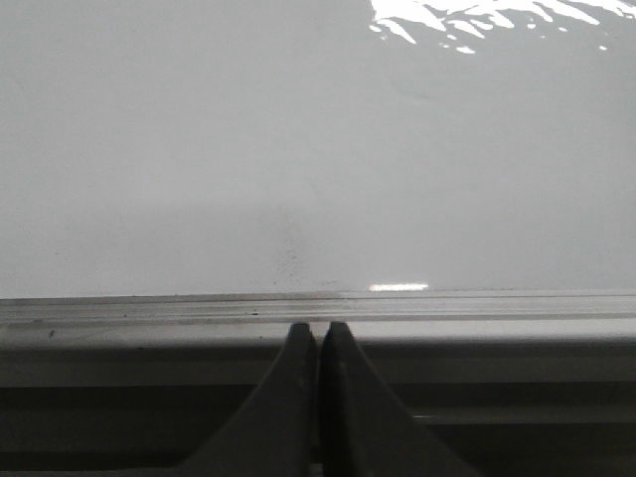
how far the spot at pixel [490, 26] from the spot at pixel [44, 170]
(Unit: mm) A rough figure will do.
Approx. 192 millimeters

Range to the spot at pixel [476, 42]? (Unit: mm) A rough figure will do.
Approx. 200 millimeters

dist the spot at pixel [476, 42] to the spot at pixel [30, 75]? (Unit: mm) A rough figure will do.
Approx. 186 millimeters

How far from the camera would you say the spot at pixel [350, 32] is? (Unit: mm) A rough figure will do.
Approx. 203 millimeters

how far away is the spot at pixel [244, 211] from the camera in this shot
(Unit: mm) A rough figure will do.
Approx. 199 millimeters

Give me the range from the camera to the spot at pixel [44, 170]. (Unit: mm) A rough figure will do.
Approx. 204 millimeters

